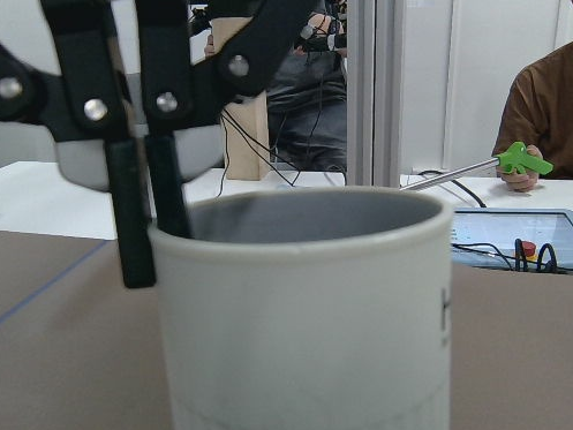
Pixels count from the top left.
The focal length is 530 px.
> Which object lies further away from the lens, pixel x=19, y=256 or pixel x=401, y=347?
pixel x=19, y=256
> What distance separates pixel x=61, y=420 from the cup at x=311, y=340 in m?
approximately 0.399 m
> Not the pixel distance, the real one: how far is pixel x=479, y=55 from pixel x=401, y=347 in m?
approximately 2.444 m
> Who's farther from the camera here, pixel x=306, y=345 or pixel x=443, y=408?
pixel x=443, y=408
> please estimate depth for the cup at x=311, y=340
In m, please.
approximately 0.134 m
